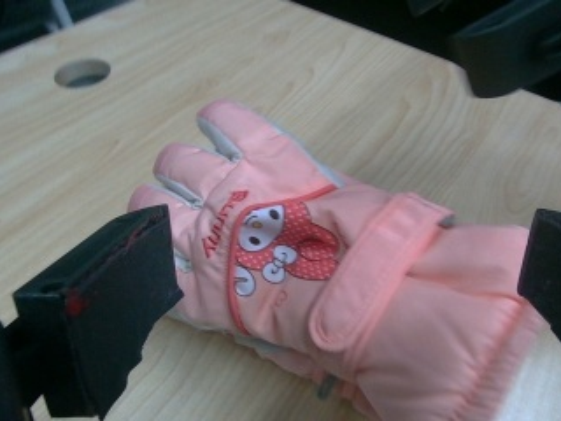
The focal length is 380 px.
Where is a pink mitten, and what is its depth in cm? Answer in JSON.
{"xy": [332, 267], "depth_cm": 14.8}
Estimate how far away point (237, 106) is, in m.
0.20
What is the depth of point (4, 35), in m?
1.47
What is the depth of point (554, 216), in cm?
8.3
